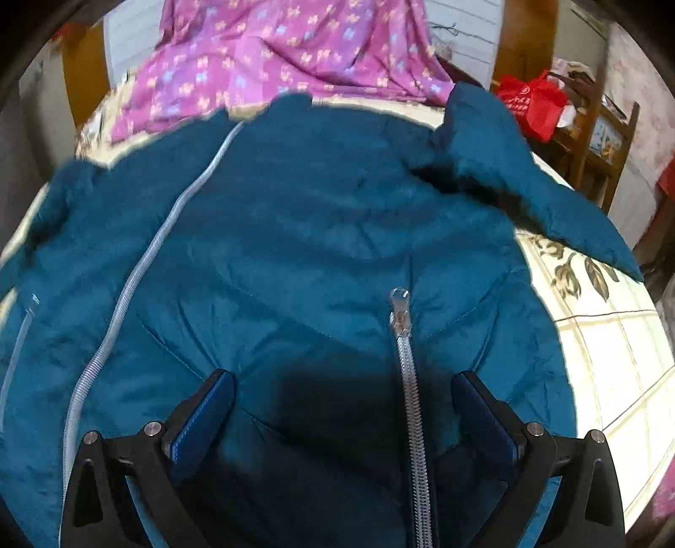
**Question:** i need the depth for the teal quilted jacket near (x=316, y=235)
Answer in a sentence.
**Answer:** I'd estimate 0.15 m.

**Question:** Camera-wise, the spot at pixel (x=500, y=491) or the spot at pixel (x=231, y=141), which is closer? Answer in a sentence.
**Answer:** The spot at pixel (x=500, y=491) is the nearer one.

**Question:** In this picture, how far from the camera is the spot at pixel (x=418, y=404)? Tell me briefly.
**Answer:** About 0.10 m from the camera.

